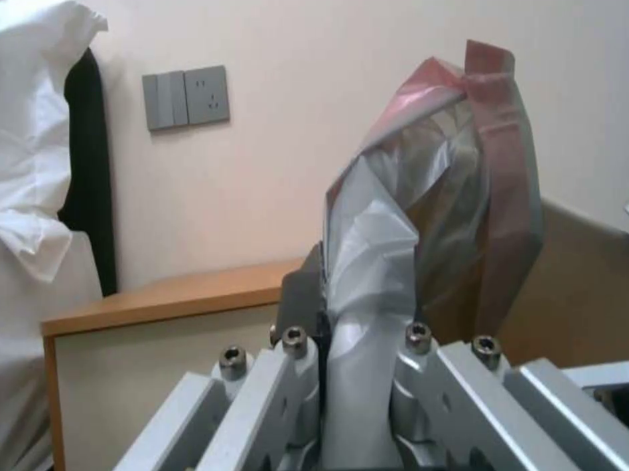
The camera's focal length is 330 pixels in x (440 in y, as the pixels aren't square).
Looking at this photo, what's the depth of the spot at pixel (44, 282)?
45.5 centimetres
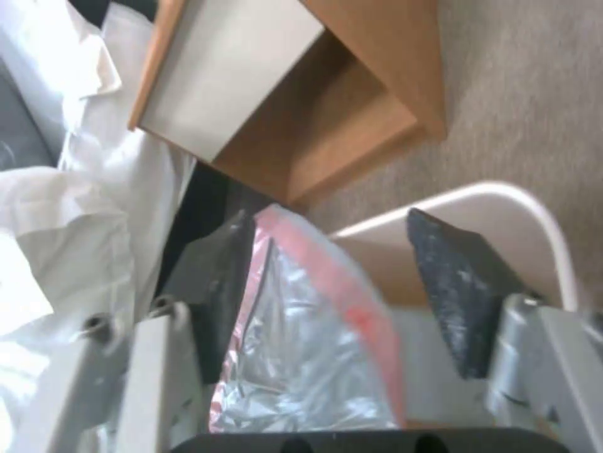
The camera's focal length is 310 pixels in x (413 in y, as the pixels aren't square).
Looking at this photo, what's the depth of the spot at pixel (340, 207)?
74.0 centimetres
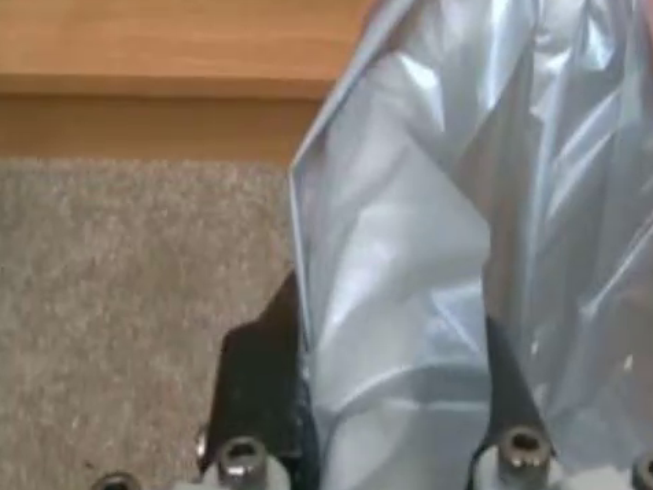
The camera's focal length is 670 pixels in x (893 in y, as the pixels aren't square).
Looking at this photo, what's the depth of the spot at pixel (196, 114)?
46.4 centimetres
